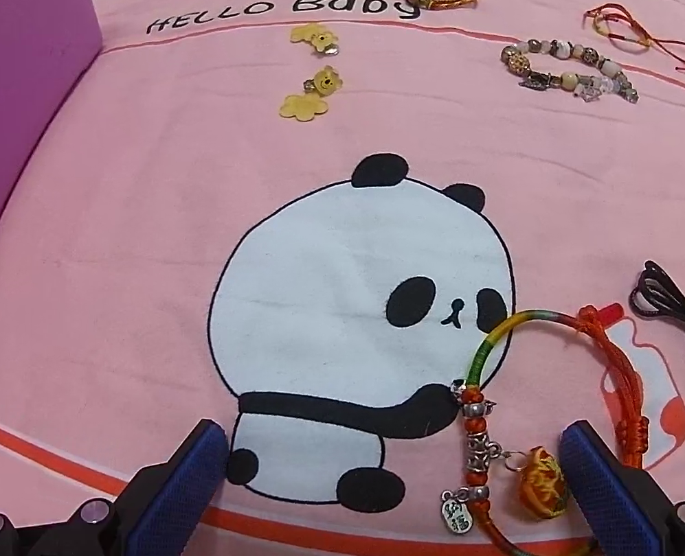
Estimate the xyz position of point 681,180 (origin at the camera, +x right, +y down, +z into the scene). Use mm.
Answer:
(152, -49, 144)

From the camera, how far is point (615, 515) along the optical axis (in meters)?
0.07

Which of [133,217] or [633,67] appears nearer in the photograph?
[133,217]

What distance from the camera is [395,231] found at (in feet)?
0.45

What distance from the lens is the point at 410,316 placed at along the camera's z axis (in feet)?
0.40

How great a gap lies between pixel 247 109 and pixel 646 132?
0.19 m

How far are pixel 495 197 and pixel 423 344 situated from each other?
0.06 metres

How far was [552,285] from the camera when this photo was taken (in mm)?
122

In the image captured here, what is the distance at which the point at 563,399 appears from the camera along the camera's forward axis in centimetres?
10.4

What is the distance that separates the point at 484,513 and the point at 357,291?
0.240 ft

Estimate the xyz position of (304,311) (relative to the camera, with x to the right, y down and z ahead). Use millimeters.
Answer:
(-12, 10, 126)

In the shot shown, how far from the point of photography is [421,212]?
140 millimetres

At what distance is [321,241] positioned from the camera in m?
0.14

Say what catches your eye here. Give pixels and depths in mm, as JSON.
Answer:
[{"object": "pink panda bedsheet", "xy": [119, 190], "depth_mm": 162}]

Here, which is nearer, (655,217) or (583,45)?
(655,217)

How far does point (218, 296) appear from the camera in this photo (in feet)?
0.43

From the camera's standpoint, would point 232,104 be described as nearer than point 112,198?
No

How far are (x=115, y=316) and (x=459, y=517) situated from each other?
12.5cm
